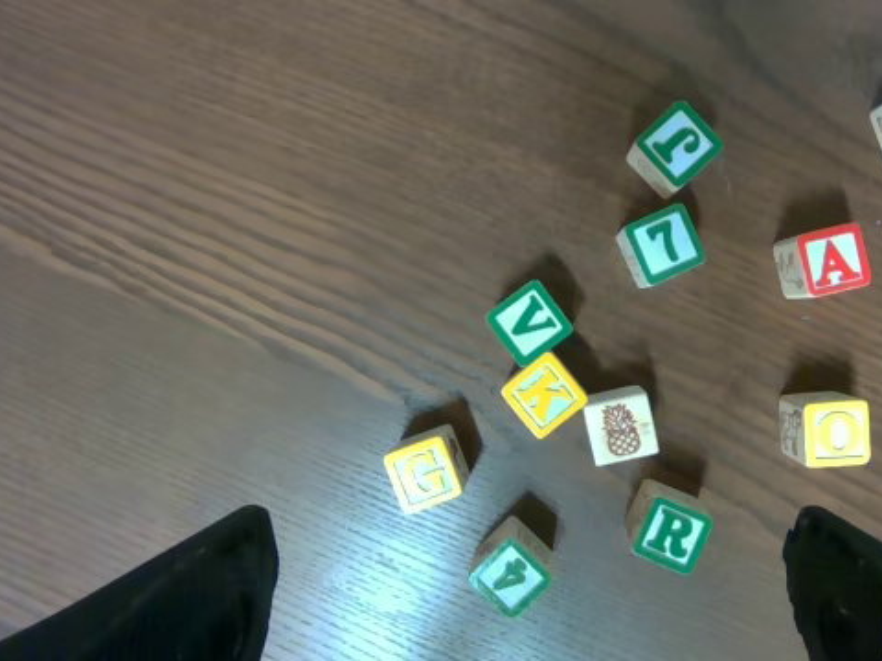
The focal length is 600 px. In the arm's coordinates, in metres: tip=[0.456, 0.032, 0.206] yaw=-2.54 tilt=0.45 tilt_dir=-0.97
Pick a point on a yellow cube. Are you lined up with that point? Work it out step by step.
Yellow cube: at (544, 395)
Where the gripper would land: (524, 403)
Gap right in the image ≈ 0.010 m
Gap up in the image ≈ 0.004 m
Image right, in the arm's axes = (cos(yaw), sin(yaw)) = (cos(-2.54), sin(-2.54)) = (-0.824, -0.566)
Image up, in the arm's axes = (-sin(yaw), cos(yaw)) = (0.566, -0.824)
Move = gap right × image right + gap up × image up = 0.010 × (-0.824, -0.566) + 0.004 × (0.566, -0.824) = (-0.006, -0.009) m
Target = tip + move = (0.456, 0.032) + (-0.006, -0.009) = (0.450, 0.023) m
Distance to move = √((-0.006)² + (-0.009)²) = 0.011 m
Lined up (within 0.02 m)? 0.011 < 0.02, so yes
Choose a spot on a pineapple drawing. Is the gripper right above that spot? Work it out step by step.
Pineapple drawing: at (621, 432)
Where the gripper would land: (524, 403)
Gap right in the image ≈ 0.046 m
Gap up in the image ≈ -0.013 m
Image right, in the arm's axes = (cos(yaw), sin(yaw)) = (cos(-2.54), sin(-2.54)) = (-0.824, -0.566)
Image up, in the arm's axes = (-sin(yaw), cos(yaw)) = (0.566, -0.824)
Move = gap right × image right + gap up × image up = 0.046 × (-0.824, -0.566) + (-0.013) × (0.566, -0.824) = (-0.045, -0.015) m
Target = tip + move = (0.456, 0.032) + (-0.045, -0.015) = (0.411, 0.017) m
Distance to move = √((-0.045)² + (-0.015)²) = 0.047 m
Lined up (within 0.02 m)? 0.047 ≥ 0.02, so no
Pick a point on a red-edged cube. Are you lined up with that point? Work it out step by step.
Red-edged cube: at (822, 257)
Where the gripper would land: (524, 403)
Gap right in the image ≈ 0.135 m
Gap up in the image ≈ 0.068 m
Image right, in the arm's axes = (cos(yaw), sin(yaw)) = (cos(-2.54), sin(-2.54)) = (-0.824, -0.566)
Image up, in the arm's axes = (-sin(yaw), cos(yaw)) = (0.566, -0.824)
Move = gap right × image right + gap up × image up = 0.135 × (-0.824, -0.566) + 0.068 × (0.566, -0.824) = (-0.073, -0.132) m
Target = tip + move = (0.456, 0.032) + (-0.073, -0.132) = (0.383, -0.100) m
Distance to move = √((-0.073)² + (-0.132)²) = 0.151 m
Lined up (within 0.02 m)? 0.151 ≥ 0.02, so no
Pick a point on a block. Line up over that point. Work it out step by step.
Block: at (678, 145)
Where the gripper would land: (524, 403)
Gap right in the image ≈ 0.070 m
Gap up in the image ≈ 0.118 m
Image right, in the arm's axes = (cos(yaw), sin(yaw)) = (cos(-2.54), sin(-2.54)) = (-0.824, -0.566)
Image up, in the arm's axes = (-sin(yaw), cos(yaw)) = (0.566, -0.824)
Move = gap right × image right + gap up × image up = 0.070 × (-0.824, -0.566) + 0.118 × (0.566, -0.824) = (0.009, -0.137) m
Target = tip + move = (0.456, 0.032) + (0.009, -0.137) = (0.465, -0.105) m
Distance to move = √(0.009² + (-0.137)²) = 0.137 m
Lined up before the move (within 0.02 m)? 0.137 ≥ 0.02, so no
